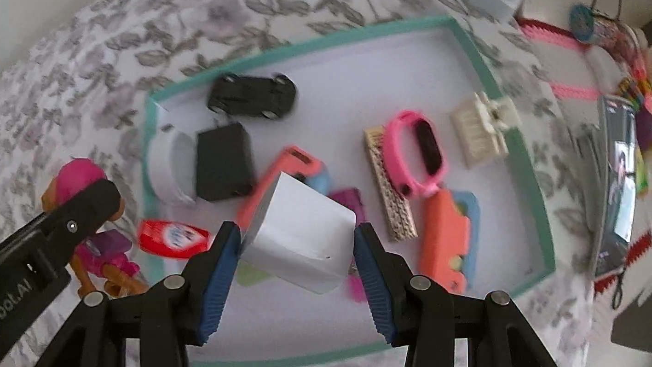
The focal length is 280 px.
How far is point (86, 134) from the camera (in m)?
0.277
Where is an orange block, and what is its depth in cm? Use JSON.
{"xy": [447, 244], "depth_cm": 15.6}
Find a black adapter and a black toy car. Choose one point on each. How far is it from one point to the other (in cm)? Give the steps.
Black adapter: at (224, 161), depth ≈ 19.6 cm
Black toy car: at (251, 95), depth ≈ 21.5 cm
Difference across the image ≈ 5.4 cm
Depth difference = 21.5 − 19.6 = 1.9 cm
Total distance = √(difference across the image² + depth difference²) = √(5.4² + 1.9²) = 5.7 cm
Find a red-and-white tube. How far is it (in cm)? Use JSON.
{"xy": [174, 238], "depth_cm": 17.4}
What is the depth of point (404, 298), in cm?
7.0
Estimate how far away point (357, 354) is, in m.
0.138
